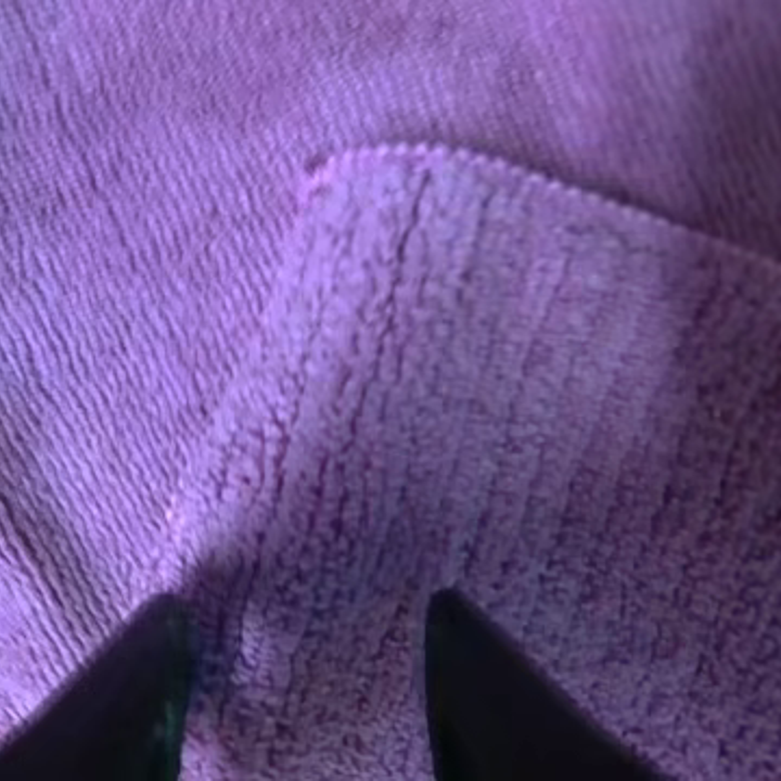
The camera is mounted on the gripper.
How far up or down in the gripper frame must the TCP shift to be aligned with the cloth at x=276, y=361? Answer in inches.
1.3 inches up.

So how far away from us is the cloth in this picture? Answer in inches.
Approximately 3.8 inches.

